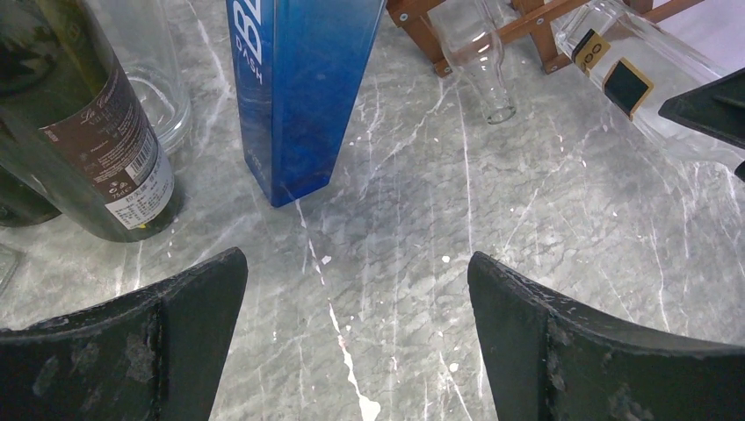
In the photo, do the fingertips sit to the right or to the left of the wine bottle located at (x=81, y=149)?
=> right
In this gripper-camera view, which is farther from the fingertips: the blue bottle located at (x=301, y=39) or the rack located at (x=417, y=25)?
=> the rack
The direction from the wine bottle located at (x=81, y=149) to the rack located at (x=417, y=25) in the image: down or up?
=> up
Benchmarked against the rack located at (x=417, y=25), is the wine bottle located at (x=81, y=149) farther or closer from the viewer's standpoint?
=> closer
